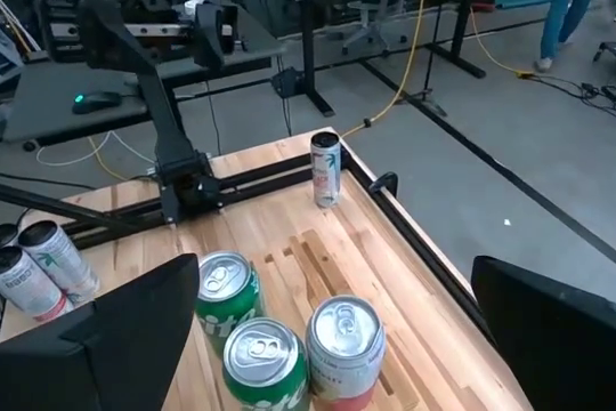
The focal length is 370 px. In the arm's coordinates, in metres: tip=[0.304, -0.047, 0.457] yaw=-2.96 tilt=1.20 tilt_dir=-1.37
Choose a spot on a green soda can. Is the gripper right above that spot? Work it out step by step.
Green soda can: at (228, 304)
Spot straight below the gripper: below the image
Gap right in the image ≈ -0.091 m
Gap up in the image ≈ 0.107 m
Image right, in the arm's axes = (cos(yaw), sin(yaw)) = (cos(-2.96), sin(-2.96)) = (-0.984, -0.181)
Image up, in the arm's axes = (-sin(yaw), cos(yaw)) = (0.181, -0.984)
Move = gap right × image right + gap up × image up = -0.091 × (-0.984, -0.181) + 0.107 × (0.181, -0.984) = (0.109, -0.089) m
Goal = tip + move = (0.304, -0.047) + (0.109, -0.089) = (0.413, -0.136) m
Distance to move = √(0.109² + (-0.089)²) = 0.141 m
Lined up (within 0.02 m)? 0.141 ≥ 0.02, so no
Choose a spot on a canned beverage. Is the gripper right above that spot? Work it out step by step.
Canned beverage: at (264, 359)
Spot straight below the gripper: below the image
Gap right in the image ≈ -0.056 m
Gap up in the image ≈ 0.058 m
Image right, in the arm's axes = (cos(yaw), sin(yaw)) = (cos(-2.96), sin(-2.96)) = (-0.984, -0.181)
Image up, in the arm's axes = (-sin(yaw), cos(yaw)) = (0.181, -0.984)
Move = gap right × image right + gap up × image up = -0.056 × (-0.984, -0.181) + 0.058 × (0.181, -0.984) = (0.066, -0.047) m
Goal = tip + move = (0.304, -0.047) + (0.066, -0.047) = (0.370, -0.094) m
Distance to move = √(0.066² + (-0.047)²) = 0.081 m
Lined up (within 0.02 m)? 0.081 ≥ 0.02, so no
